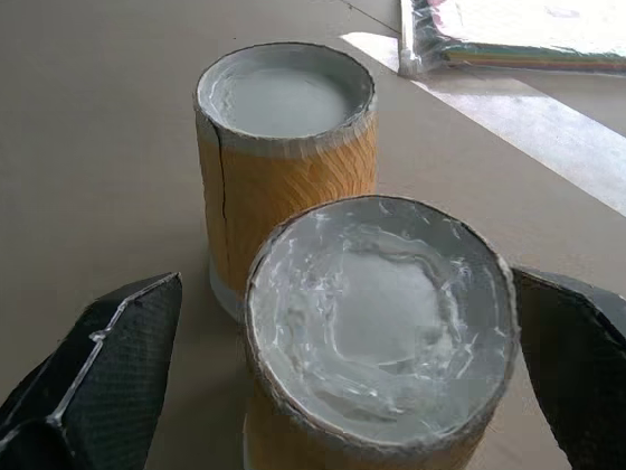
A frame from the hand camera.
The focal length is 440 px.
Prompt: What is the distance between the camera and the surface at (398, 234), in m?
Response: Approx. 0.09 meters.

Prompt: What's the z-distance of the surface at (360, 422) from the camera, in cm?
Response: Approx. 7 centimeters.

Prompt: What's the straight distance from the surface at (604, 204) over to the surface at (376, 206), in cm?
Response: Approx. 17 centimeters.

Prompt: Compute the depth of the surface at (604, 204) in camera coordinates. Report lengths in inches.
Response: Approx. 8 inches.

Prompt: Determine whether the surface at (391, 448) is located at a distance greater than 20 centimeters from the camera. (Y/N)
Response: N.

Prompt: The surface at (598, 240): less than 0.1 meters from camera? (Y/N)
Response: N.

